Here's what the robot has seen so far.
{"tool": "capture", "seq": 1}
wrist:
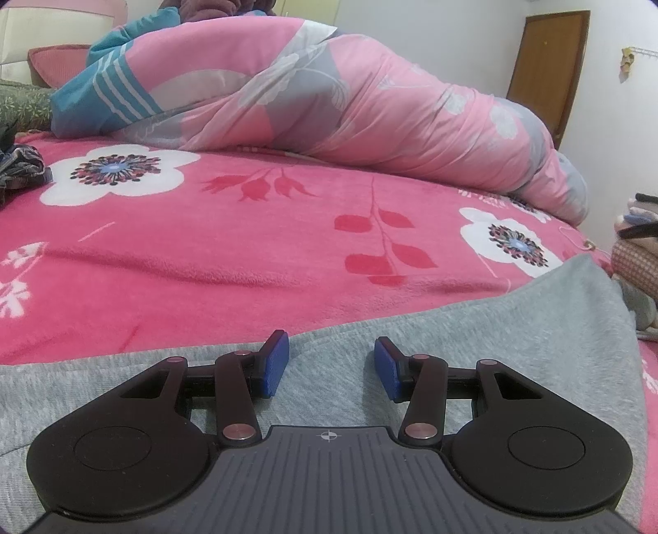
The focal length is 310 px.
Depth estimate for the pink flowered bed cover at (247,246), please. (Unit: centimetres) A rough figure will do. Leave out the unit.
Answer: 25
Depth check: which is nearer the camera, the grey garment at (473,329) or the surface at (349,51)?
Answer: grey garment at (473,329)
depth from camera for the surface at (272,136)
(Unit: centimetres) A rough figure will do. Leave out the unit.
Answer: 47
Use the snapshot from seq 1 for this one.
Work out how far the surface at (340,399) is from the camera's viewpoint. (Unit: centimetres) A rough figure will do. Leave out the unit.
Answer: 13
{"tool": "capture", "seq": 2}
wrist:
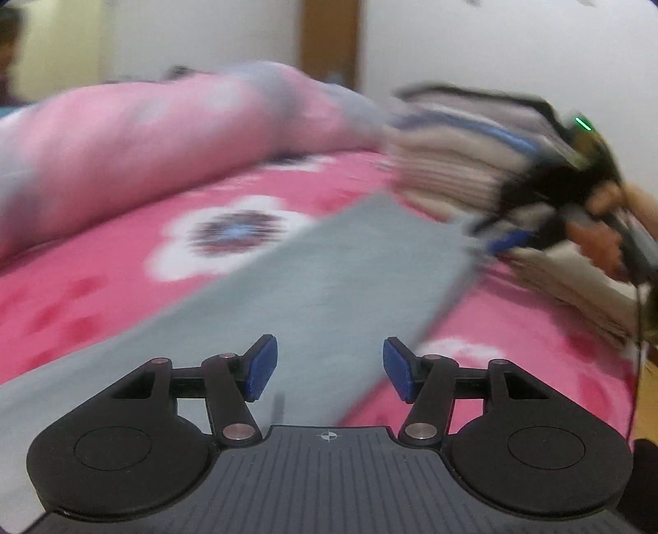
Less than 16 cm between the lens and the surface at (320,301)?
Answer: No
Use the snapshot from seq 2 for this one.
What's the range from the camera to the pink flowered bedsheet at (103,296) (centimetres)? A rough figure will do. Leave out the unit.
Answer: 30
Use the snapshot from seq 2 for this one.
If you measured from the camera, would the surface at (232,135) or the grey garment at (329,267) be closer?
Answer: grey garment at (329,267)
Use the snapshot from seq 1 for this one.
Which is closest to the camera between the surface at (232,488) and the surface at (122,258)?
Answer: surface at (232,488)
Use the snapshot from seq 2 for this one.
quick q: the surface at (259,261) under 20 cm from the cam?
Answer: No
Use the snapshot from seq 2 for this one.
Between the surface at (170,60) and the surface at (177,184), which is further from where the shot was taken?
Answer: surface at (170,60)
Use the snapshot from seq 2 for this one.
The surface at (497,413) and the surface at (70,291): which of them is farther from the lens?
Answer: surface at (70,291)
